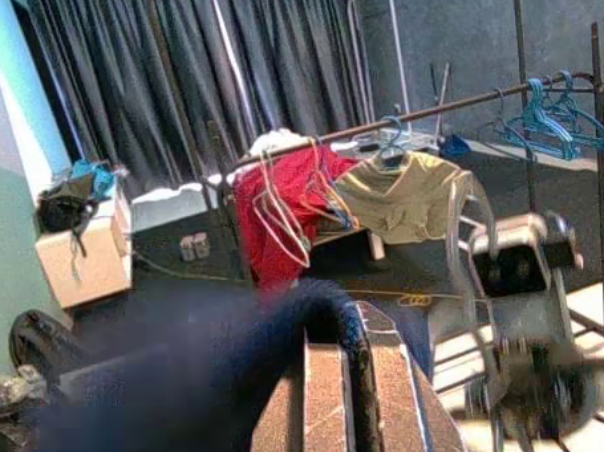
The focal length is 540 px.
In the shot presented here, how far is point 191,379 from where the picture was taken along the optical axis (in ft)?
0.318

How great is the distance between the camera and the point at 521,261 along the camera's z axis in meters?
0.347

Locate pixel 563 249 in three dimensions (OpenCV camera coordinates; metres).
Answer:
(0.162, 0.015, 0.332)

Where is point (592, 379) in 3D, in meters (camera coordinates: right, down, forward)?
(0.171, 0.091, 0.311)

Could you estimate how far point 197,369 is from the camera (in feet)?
0.321

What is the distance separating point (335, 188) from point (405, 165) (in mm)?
191

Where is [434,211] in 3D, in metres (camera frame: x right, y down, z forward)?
(0.341, -0.037, 1.392)

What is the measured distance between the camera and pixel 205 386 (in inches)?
3.78

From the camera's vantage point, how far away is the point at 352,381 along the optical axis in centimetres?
8.1

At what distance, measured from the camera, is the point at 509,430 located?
32.9 cm

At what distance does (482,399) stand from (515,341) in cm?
4.4

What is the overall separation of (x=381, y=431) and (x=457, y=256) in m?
0.288

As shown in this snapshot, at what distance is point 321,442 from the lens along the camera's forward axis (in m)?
0.066

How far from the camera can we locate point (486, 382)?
0.335 metres

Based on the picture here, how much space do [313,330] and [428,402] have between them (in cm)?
2.6

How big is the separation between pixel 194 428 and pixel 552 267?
30.1cm

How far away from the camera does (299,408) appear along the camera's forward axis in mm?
74
